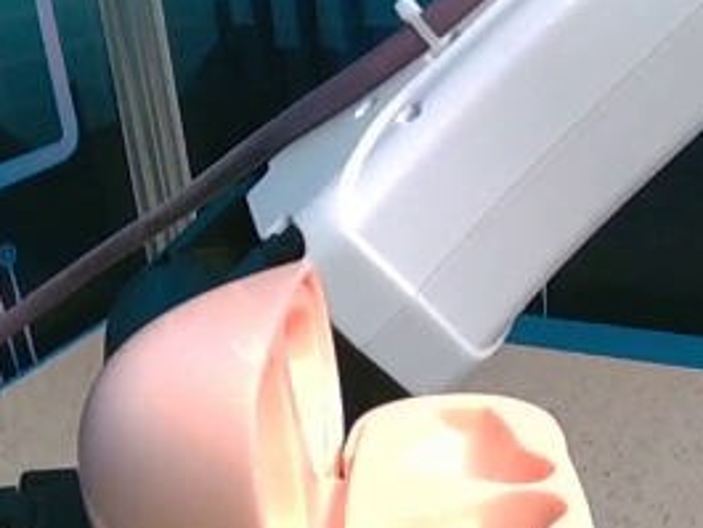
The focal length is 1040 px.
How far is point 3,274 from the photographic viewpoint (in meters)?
0.85

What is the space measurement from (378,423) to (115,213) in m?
0.88

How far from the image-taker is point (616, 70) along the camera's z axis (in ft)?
0.71

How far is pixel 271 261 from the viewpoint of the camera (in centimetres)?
21.5

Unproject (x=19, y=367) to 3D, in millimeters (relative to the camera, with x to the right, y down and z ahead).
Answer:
(-267, 84, 872)

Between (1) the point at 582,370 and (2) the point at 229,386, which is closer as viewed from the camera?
(2) the point at 229,386

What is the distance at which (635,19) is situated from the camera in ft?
0.70

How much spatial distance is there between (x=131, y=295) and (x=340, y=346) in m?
0.07

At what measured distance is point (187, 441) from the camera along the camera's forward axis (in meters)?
0.07

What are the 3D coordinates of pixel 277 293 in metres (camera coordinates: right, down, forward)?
(-0.006, 0.002, 0.082)

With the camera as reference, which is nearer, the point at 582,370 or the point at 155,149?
the point at 582,370

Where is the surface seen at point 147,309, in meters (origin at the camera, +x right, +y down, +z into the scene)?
(-0.046, 0.010, 0.242)

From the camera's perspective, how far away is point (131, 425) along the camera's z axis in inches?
2.72

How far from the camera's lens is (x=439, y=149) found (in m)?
0.21

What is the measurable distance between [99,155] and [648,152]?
755 millimetres

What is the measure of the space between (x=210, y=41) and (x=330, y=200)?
71.9 cm

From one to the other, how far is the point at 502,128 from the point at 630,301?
617mm

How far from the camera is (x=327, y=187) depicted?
0.21m

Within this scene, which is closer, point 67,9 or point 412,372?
point 412,372

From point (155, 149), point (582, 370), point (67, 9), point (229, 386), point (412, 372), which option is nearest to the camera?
point (229, 386)

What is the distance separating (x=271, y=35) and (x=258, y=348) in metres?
0.82

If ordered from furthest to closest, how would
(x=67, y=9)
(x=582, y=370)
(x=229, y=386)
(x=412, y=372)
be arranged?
(x=67, y=9), (x=582, y=370), (x=412, y=372), (x=229, y=386)

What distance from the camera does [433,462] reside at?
8.8 cm
